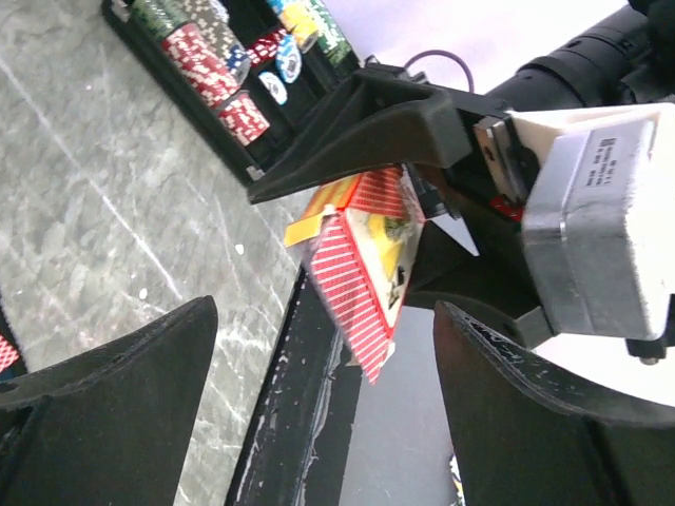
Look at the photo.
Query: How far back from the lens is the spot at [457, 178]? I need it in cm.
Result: The spot at [457, 178] sits about 19.1 cm away.
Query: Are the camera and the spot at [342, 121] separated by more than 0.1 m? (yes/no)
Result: yes
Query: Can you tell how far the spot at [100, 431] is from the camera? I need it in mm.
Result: Around 79 mm.
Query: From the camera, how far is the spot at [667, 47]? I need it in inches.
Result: Roughly 6.1 in from the viewpoint.
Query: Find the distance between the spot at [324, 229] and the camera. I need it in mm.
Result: Its depth is about 155 mm.
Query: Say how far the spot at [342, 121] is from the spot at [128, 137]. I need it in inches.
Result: About 10.1 in apart.
